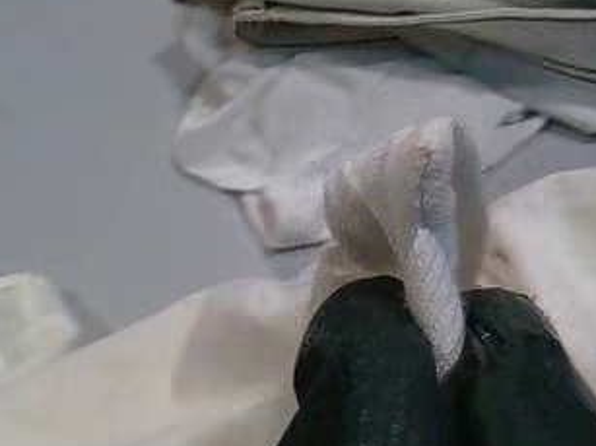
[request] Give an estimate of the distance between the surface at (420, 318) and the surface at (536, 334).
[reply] 1.1 centimetres
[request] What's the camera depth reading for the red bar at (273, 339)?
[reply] No red bar in this image
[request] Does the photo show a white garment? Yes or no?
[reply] Yes
